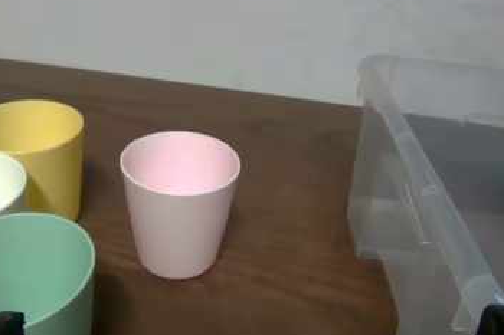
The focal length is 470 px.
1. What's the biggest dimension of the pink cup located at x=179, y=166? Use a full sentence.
A ruler laid along the pink cup located at x=179, y=166 would read about 103 mm.
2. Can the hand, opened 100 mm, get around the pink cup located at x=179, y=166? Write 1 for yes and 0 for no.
1
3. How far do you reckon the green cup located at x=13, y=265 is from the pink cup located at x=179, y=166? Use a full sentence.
The distance from the green cup located at x=13, y=265 to the pink cup located at x=179, y=166 is 130 mm.
